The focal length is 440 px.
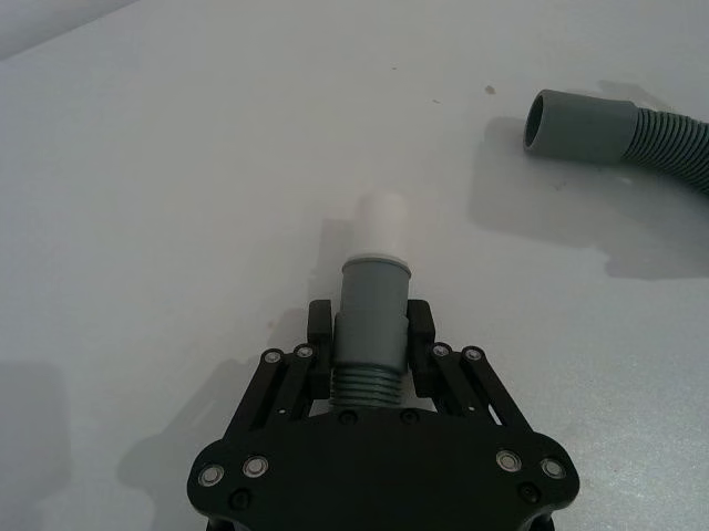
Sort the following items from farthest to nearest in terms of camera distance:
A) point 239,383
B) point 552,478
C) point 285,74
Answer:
1. point 285,74
2. point 239,383
3. point 552,478

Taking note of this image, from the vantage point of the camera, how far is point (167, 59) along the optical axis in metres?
0.18

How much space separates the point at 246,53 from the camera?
7.57 inches

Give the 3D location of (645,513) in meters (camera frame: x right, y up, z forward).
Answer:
(0.096, -0.081, 0.142)

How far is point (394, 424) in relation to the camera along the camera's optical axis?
0.10m

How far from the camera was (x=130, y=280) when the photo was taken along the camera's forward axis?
144 mm

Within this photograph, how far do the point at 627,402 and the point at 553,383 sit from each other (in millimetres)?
29

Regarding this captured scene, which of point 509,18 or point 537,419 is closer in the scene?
point 537,419

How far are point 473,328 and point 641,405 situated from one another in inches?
2.65

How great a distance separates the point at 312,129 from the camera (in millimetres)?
181

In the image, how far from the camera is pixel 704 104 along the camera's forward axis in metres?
0.24

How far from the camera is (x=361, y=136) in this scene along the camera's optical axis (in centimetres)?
18.5

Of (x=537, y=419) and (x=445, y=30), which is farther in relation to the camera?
(x=445, y=30)

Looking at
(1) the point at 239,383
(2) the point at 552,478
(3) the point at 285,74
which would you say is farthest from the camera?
(3) the point at 285,74

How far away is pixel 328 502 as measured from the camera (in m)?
0.08

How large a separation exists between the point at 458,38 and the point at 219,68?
123mm

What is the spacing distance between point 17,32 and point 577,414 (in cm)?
26.6

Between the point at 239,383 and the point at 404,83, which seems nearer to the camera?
the point at 239,383

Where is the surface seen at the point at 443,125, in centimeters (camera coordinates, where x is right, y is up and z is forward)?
(4.1, 6.4, 19.7)

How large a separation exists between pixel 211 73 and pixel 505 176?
13.4 cm

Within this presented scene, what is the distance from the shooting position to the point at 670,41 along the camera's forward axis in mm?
259

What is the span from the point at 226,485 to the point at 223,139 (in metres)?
0.13

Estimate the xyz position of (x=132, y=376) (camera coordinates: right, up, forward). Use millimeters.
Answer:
(-68, -34, 133)
